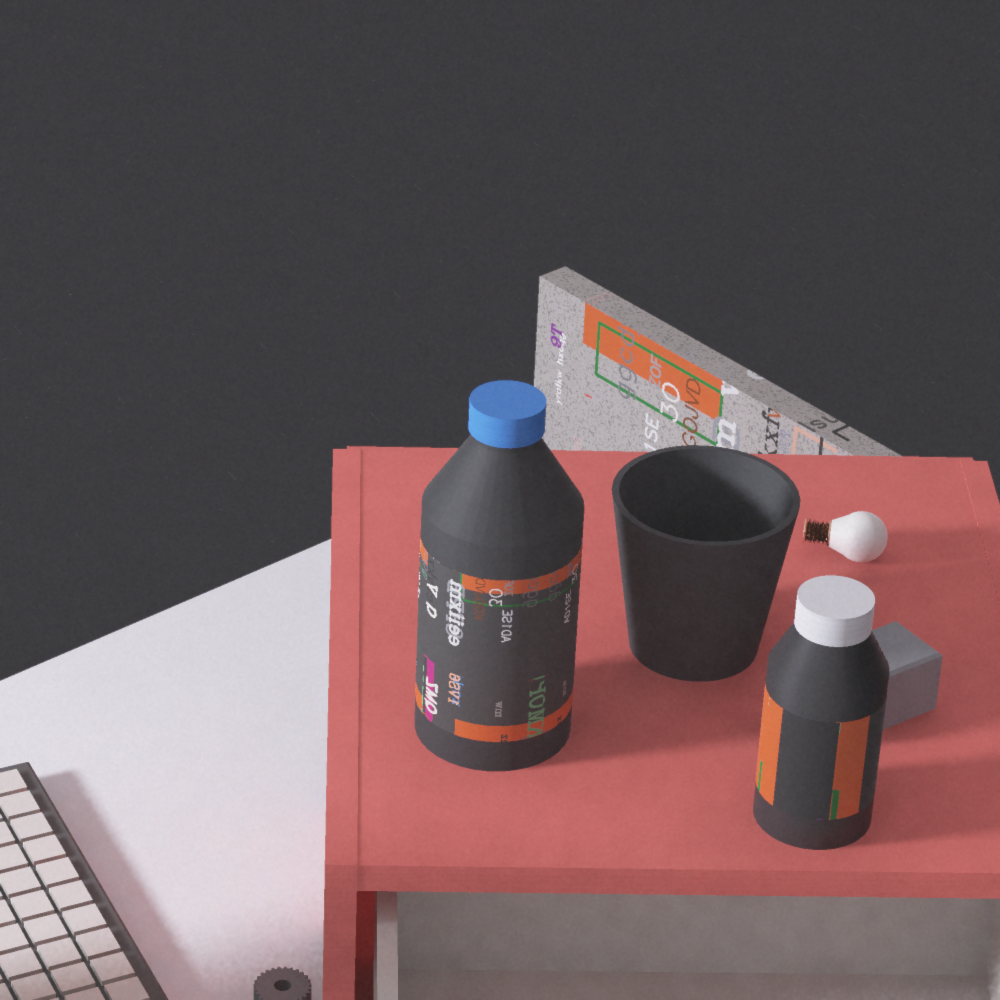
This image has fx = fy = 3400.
### Judging by depth only, is the bottle @ (498, 591) nearer to the viewer than pixel (829, 392)? Reply YES or NO.
YES

### Judging by depth only, is the cup @ (694, 583) nearer to the viewer than pixel (780, 206)? Reply YES or NO.
YES

### Judging by depth only, is pixel (411, 842) nearer to the viewer than pixel (51, 747)? Reply YES or NO.
YES

